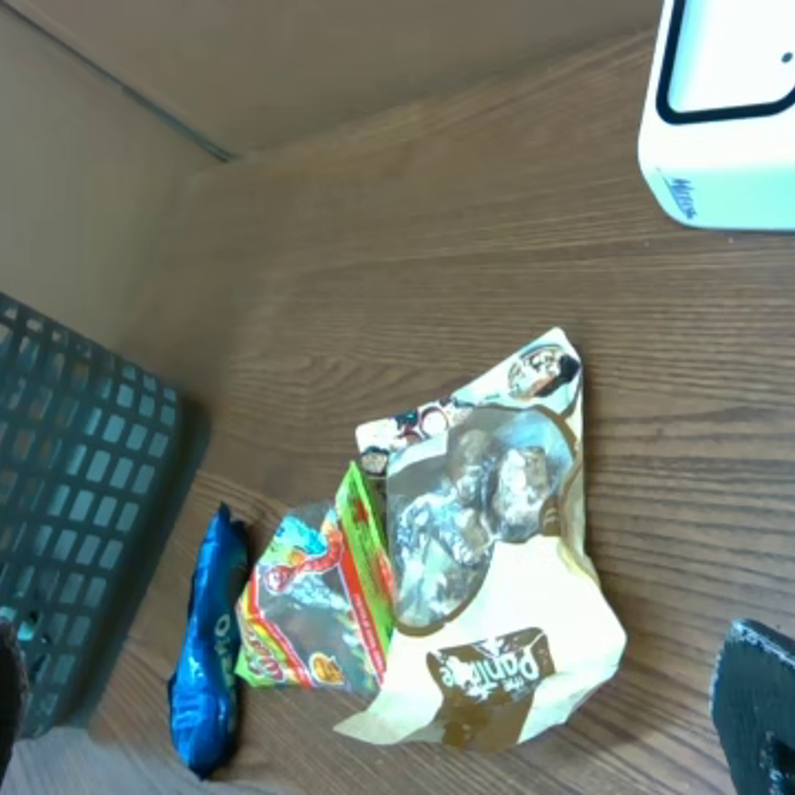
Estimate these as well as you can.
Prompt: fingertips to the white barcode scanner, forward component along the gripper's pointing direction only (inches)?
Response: 10.6 in

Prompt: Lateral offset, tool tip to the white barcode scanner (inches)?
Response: Right by 7.0 in

